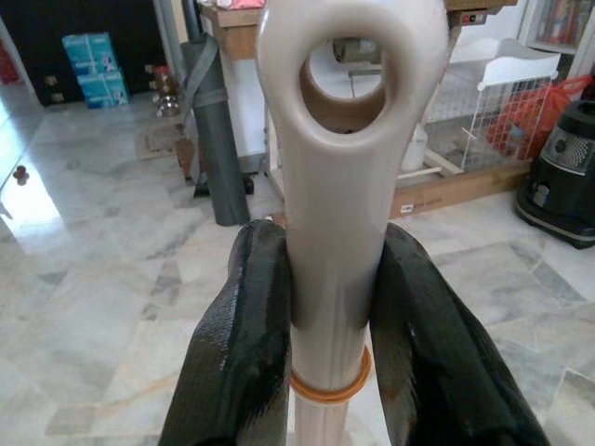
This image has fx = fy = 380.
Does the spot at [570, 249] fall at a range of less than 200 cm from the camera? Yes.
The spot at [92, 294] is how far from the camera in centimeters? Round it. 107 cm.
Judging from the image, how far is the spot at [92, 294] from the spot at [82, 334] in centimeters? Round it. They're about 14 cm apart.
